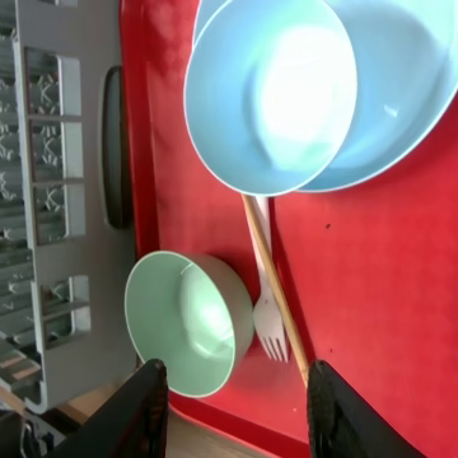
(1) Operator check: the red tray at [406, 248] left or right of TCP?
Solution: Right.
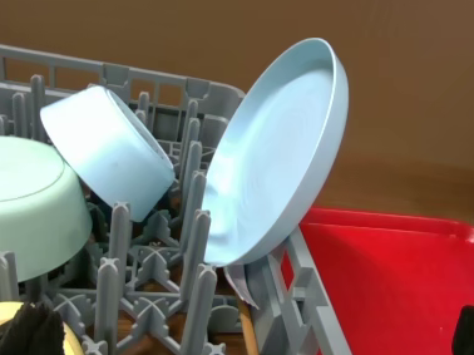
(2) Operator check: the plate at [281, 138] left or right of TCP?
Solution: Right.
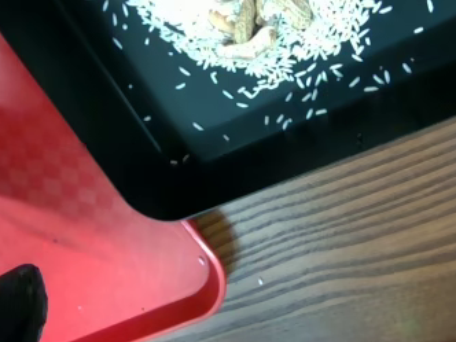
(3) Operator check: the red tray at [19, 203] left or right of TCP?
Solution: Left.
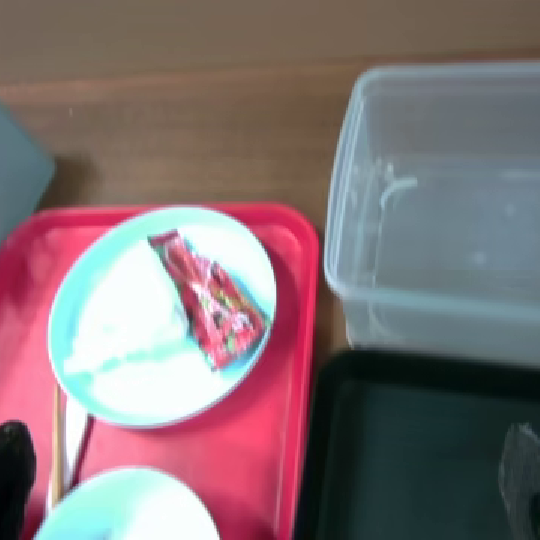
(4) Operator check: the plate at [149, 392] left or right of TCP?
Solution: Left.
